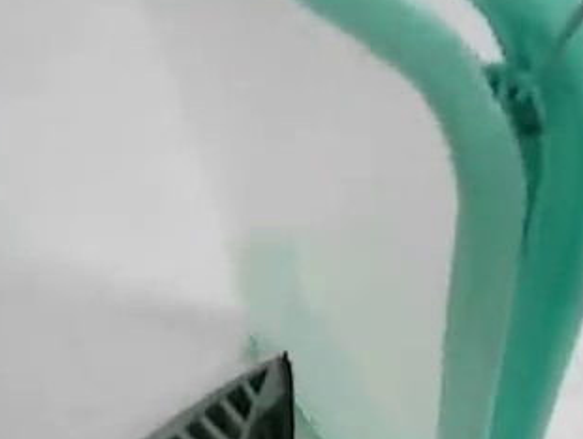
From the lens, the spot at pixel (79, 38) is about 42.8 centimetres away.
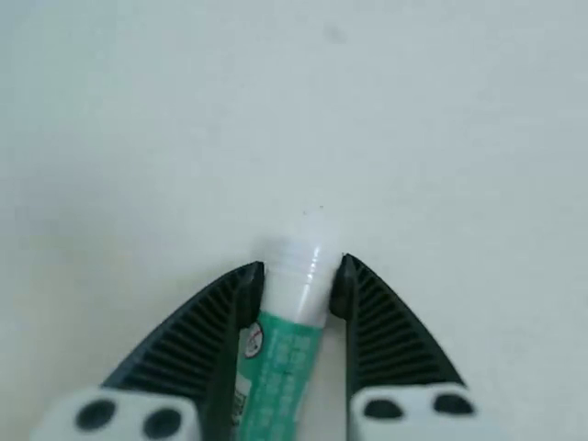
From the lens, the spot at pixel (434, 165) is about 13.5 centimetres away.
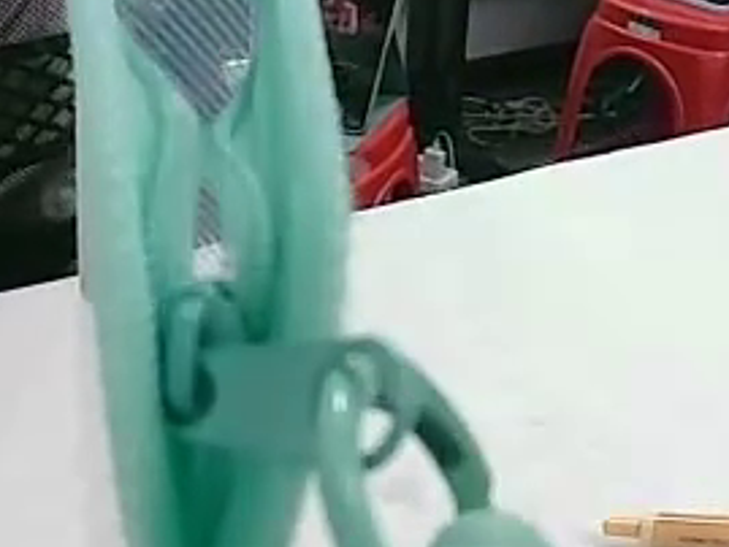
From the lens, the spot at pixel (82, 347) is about 45.9 centimetres away.
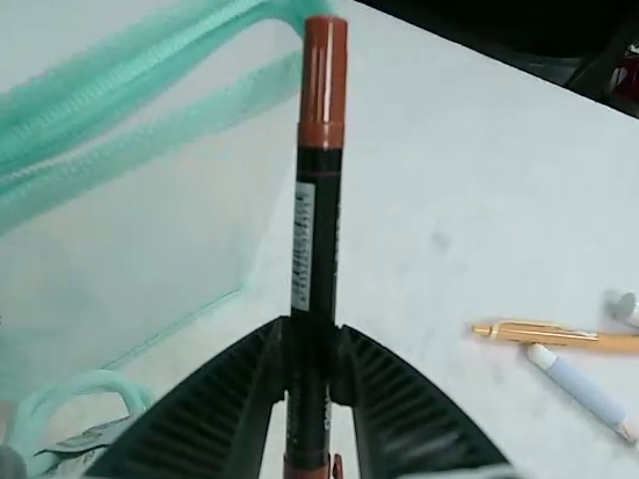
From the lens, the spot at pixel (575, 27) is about 75.1 centimetres away.
